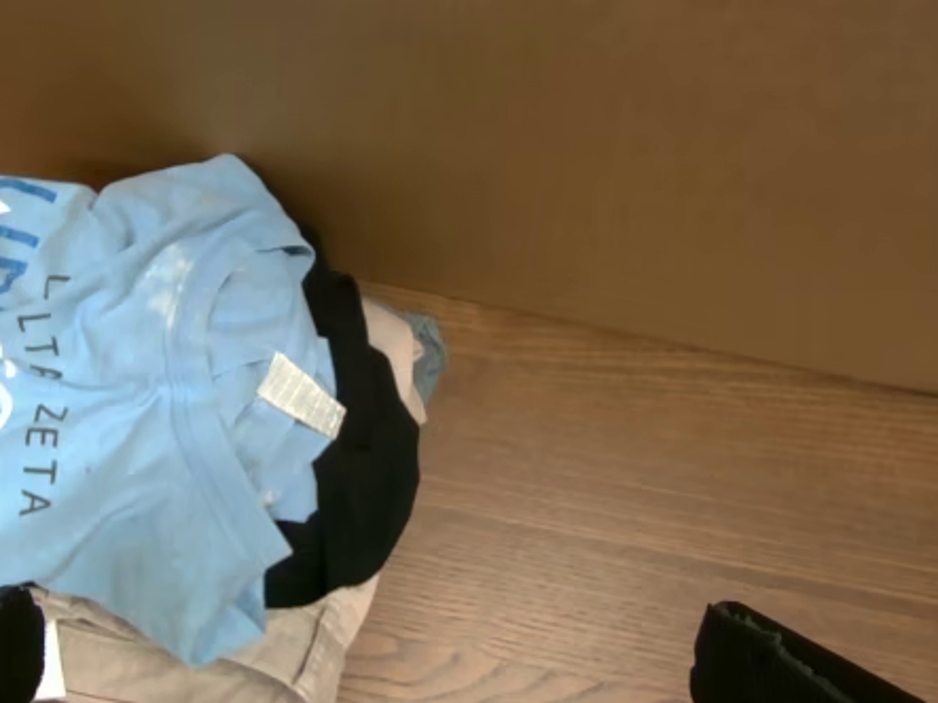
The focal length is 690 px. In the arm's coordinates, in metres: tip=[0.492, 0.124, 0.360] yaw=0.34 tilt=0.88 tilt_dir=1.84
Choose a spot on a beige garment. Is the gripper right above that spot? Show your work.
Beige garment: pixel (265, 691)
Going straight down, the gripper lands at: (322, 670)
Offset right in the picture ≈ -0.030 m
Offset up in the picture ≈ -0.011 m
Picture right, in the arm's axes = (cos(yaw), sin(yaw)) = (cos(0.34), sin(0.34)) = (0.943, 0.333)
Picture up, in the arm's axes = (-sin(yaw), cos(yaw)) = (-0.333, 0.943)
Move = offset right * picture right + offset up * picture up = -0.030 * (0.943, 0.333) + (-0.011) * (-0.333, 0.943) = (-0.025, -0.020) m
Target = tip + move = (0.492, 0.124) + (-0.025, -0.020) = (0.467, 0.104) m
Distance to move = sqrt((-0.025)^2 + (-0.020)^2) = 0.032 m
Lined up (within 0.02 m)? 0.032 >= 0.02, so no
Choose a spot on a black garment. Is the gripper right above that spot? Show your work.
Black garment: pixel (344, 538)
Going straight down, the gripper lands at: (322, 670)
Offset right in the picture ≈ 0.008 m
Offset up in the picture ≈ 0.063 m
Picture right, in the arm's axes = (cos(yaw), sin(yaw)) = (cos(0.34), sin(0.34)) = (0.943, 0.333)
Picture up, in the arm's axes = (-sin(yaw), cos(yaw)) = (-0.333, 0.943)
Move = offset right * picture right + offset up * picture up = 0.008 * (0.943, 0.333) + 0.063 * (-0.333, 0.943) = (-0.013, 0.062) m
Target = tip + move = (0.492, 0.124) + (-0.013, 0.062) = (0.479, 0.186) m
Distance to move = sqrt((-0.013)^2 + 0.062^2) = 0.063 m
Lined up (within 0.02 m)? 0.063 >= 0.02, so no
